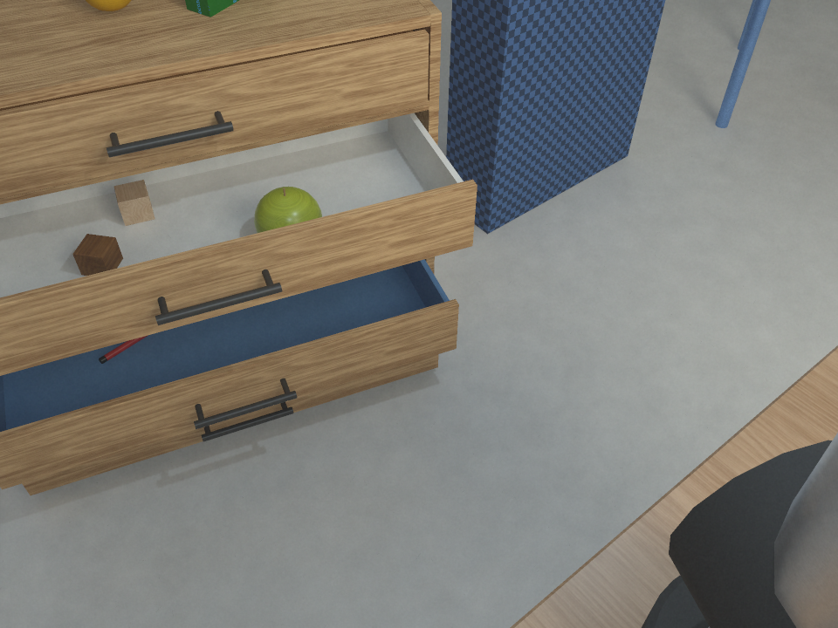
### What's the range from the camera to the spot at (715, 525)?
32.3 cm from the camera.

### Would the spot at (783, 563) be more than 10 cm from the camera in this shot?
yep

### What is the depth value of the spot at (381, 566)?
The spot at (381, 566) sits about 108.1 cm away.

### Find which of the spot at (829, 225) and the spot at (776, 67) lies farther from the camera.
That's the spot at (776, 67).

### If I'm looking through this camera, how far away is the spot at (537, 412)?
It's about 125.8 cm away.

